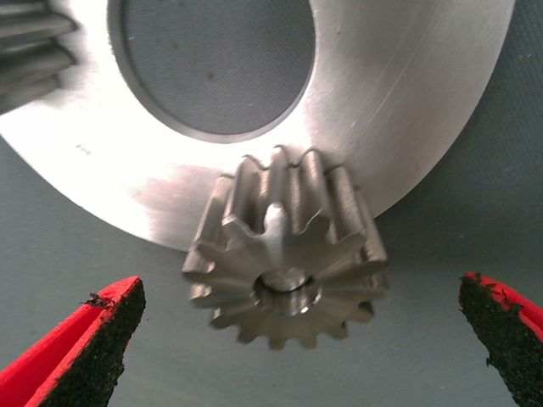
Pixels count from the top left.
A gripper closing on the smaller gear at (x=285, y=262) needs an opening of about 4.7 cm.
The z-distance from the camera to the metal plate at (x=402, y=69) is 8.0 cm.
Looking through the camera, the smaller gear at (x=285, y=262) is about 7.6 cm away.
